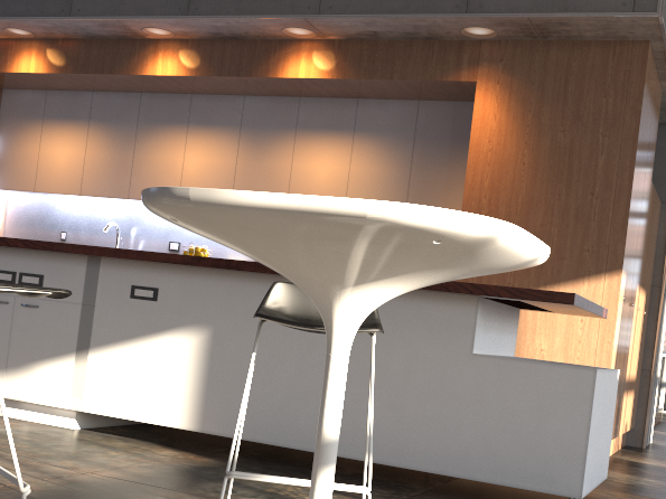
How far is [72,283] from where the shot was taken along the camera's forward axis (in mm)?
5187

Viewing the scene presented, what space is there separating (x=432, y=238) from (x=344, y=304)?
1.23ft

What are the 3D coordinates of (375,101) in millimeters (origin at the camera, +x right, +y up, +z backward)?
(319, 1112, -7553)

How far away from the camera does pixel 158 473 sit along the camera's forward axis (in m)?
4.12

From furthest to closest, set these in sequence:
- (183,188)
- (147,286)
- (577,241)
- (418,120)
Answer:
1. (418,120)
2. (577,241)
3. (147,286)
4. (183,188)

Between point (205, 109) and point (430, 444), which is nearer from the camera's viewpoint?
point (430, 444)

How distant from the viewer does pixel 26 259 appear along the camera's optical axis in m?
5.32

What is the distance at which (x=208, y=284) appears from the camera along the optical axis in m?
4.88

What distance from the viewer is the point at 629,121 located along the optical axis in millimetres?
6284

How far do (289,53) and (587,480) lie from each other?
413cm

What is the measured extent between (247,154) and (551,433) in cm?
434

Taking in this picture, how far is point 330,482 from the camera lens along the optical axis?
2.18 metres

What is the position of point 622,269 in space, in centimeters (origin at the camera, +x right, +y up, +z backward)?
(181, -12, -620)

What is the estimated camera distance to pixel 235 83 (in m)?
7.62

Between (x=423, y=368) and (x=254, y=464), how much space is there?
96cm

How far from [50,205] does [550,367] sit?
586 cm

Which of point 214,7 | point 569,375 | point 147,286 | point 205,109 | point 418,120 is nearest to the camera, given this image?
point 569,375

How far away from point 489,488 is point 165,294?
6.17 feet

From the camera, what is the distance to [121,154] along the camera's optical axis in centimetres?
836

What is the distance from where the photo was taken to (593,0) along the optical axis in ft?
19.6

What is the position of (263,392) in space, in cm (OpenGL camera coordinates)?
(-33, -68, -471)

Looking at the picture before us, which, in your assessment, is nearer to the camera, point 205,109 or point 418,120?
point 418,120
